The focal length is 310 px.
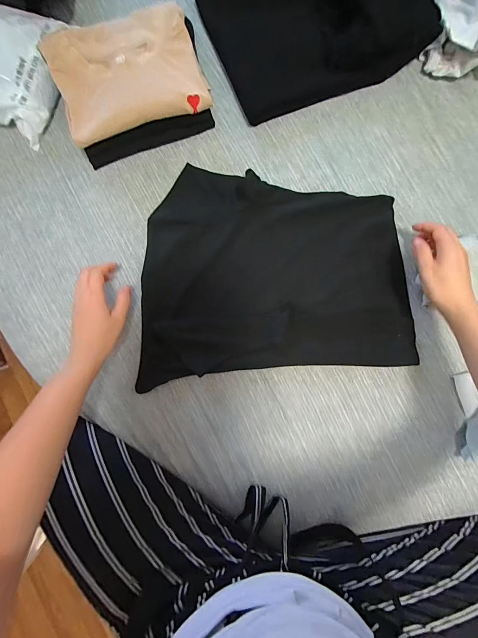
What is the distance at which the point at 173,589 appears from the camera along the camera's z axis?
0.41 m

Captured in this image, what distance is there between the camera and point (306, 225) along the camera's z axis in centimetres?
49.5

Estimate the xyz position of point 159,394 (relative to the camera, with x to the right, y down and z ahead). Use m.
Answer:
(-0.124, 0.118, 0.493)

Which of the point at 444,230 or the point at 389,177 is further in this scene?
the point at 389,177

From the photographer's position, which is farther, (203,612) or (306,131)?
(306,131)

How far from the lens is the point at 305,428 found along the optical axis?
48.7 centimetres

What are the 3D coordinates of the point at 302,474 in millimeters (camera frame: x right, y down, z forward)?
(100, 243, 489)

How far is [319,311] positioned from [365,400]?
0.16m

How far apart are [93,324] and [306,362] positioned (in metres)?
0.31

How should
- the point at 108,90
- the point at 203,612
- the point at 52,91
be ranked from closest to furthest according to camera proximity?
the point at 203,612, the point at 108,90, the point at 52,91

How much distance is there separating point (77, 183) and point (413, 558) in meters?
0.78

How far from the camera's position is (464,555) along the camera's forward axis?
437 mm

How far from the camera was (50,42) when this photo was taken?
46.7cm

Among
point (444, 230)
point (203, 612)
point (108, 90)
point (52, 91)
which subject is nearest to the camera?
point (203, 612)

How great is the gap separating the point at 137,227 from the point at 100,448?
1.162 ft

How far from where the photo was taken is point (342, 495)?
0.49m

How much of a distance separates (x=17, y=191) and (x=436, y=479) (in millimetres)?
822

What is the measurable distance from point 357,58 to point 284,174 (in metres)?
0.20

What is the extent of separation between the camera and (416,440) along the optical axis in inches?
18.71

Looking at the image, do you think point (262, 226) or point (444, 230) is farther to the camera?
point (262, 226)

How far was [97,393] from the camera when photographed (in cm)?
50.8

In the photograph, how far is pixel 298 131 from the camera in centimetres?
50.8

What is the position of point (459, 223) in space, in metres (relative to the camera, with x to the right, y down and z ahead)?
(0.359, -0.155, 0.490)
